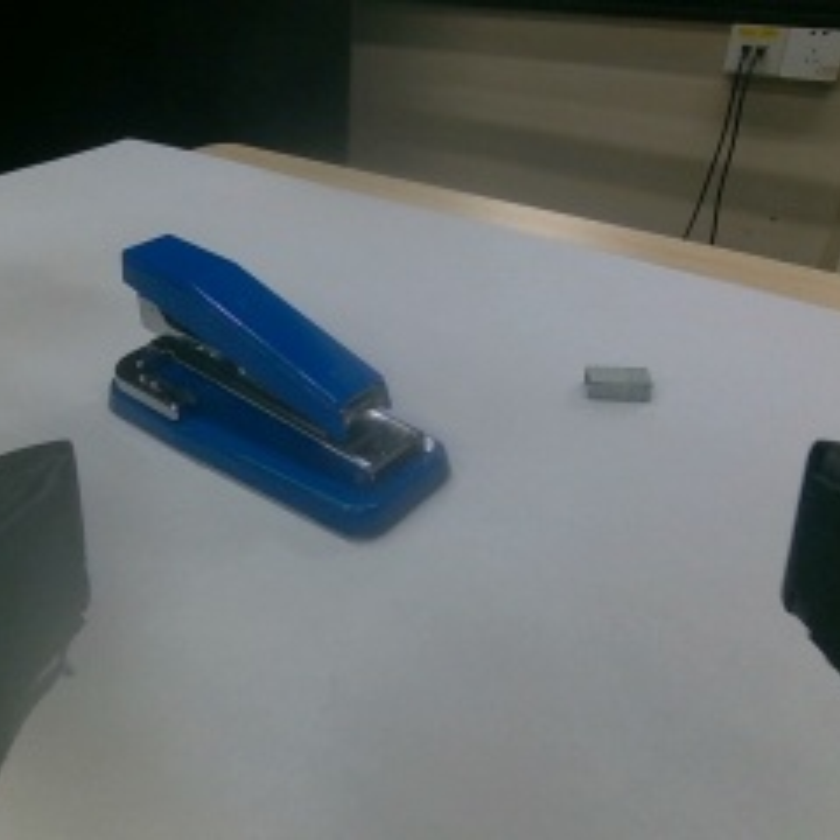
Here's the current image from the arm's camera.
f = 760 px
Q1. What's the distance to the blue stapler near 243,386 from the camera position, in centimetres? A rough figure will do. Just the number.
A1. 26

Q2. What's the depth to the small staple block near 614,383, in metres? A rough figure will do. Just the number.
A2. 0.29

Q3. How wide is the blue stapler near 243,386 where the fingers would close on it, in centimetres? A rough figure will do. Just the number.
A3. 6

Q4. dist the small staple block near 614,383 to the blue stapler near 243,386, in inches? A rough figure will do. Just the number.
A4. 6

